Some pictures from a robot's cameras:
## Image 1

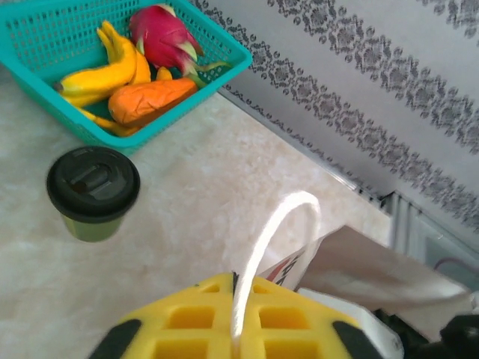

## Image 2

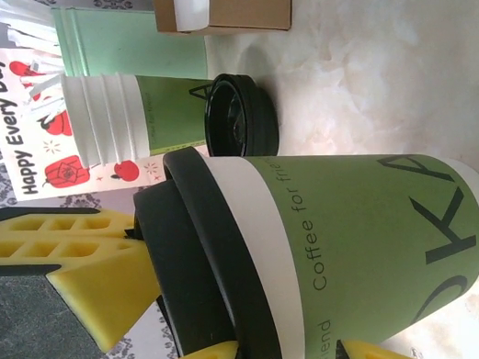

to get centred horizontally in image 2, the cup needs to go left.
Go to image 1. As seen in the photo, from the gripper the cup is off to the left.
